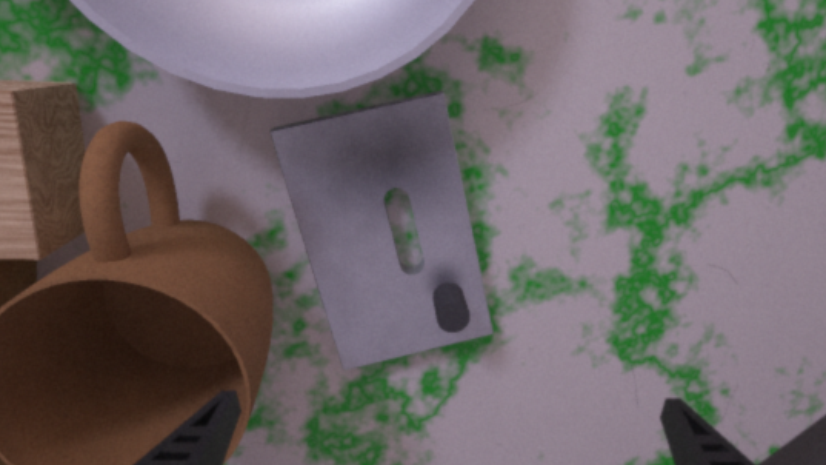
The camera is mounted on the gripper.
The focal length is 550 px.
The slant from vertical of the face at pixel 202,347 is 90 deg.
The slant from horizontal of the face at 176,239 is 85 deg.
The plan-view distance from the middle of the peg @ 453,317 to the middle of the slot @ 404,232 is 4 centimeters.
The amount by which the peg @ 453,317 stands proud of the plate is 2 centimeters.
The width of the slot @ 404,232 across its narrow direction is 1 centimeter.
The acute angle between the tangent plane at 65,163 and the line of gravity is 0 deg.
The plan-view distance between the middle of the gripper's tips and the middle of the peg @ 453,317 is 4 centimeters.
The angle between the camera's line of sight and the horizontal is 71 deg.
